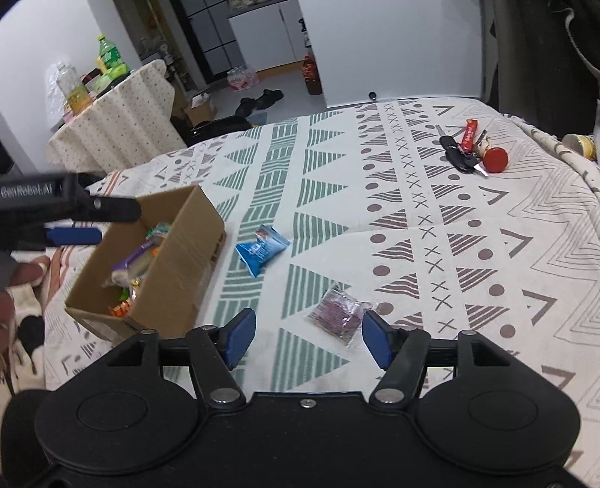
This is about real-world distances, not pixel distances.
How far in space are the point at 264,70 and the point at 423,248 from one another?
2787 mm

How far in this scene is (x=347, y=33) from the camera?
1.118m

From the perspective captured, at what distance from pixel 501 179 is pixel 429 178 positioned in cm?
11.6

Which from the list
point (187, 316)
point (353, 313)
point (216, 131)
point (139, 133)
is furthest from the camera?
point (216, 131)

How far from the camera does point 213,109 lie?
2.030 metres

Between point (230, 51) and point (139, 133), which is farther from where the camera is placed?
point (230, 51)

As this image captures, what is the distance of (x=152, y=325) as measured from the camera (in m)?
0.238

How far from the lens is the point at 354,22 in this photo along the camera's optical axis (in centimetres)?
105.9

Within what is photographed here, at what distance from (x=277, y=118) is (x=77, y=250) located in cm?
151.0

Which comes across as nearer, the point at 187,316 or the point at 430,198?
the point at 187,316

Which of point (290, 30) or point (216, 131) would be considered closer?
point (216, 131)

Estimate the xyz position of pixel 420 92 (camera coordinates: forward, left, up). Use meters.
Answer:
(1.329, -0.643, 0.878)

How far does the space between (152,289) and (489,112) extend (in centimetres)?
61.8

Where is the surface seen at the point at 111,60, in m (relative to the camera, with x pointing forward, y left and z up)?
(0.723, 0.790, 0.746)

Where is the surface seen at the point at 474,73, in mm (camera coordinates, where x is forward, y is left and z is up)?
(1149, -949, 982)

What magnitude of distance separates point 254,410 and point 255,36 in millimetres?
2923

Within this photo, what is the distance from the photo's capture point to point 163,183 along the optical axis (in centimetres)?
60.2

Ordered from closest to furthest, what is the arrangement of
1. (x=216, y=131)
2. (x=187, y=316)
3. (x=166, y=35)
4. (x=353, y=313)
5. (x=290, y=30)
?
(x=353, y=313) < (x=187, y=316) < (x=216, y=131) < (x=290, y=30) < (x=166, y=35)

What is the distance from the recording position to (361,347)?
0.251 m

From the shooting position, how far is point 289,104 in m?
1.812

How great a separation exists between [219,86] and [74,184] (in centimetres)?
324.5

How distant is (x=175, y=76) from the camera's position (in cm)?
254.1

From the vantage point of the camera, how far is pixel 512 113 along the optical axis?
44.7cm
